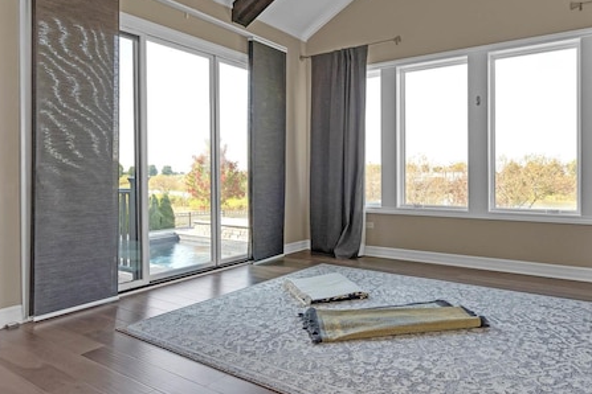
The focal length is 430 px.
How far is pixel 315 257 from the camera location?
5378mm

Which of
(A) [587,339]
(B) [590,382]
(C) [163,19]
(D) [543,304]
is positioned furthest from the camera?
(C) [163,19]

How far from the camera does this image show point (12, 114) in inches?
125

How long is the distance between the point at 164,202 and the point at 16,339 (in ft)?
5.30

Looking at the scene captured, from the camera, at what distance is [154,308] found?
3476 mm

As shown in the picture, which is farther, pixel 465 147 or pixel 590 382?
pixel 465 147

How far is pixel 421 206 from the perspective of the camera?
4.93 meters

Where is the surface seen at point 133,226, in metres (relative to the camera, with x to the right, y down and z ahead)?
(-1.42, 0.26, 4.01)

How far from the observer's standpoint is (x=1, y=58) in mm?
3117

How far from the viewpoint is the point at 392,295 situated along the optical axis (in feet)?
11.8

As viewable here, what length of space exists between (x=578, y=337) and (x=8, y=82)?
410cm

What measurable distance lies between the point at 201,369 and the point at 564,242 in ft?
11.5

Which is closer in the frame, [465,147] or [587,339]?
[587,339]

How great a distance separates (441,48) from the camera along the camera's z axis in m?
4.62

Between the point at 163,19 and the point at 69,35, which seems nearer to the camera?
the point at 69,35

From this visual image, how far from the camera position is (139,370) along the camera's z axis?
241cm

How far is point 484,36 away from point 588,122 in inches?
54.2

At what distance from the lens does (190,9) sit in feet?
14.0

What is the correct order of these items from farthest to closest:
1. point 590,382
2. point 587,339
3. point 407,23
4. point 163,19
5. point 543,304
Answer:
1. point 407,23
2. point 163,19
3. point 543,304
4. point 587,339
5. point 590,382

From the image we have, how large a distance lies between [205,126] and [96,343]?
7.99 ft

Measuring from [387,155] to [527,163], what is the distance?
159cm

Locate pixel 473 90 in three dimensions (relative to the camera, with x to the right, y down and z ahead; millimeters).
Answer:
(1924, -1154, 4449)

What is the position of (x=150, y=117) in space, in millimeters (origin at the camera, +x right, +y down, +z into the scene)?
(-1303, -733, 4049)
